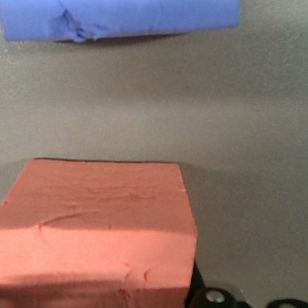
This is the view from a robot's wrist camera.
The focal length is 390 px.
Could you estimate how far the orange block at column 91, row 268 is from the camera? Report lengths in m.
approximately 0.116 m
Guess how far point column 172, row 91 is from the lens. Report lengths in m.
approximately 0.161 m
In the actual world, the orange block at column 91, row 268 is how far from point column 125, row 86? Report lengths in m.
approximately 0.075 m
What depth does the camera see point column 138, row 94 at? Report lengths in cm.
approximately 16.0 cm
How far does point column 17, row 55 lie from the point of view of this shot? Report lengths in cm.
approximately 15.2 cm
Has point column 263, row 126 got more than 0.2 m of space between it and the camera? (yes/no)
no
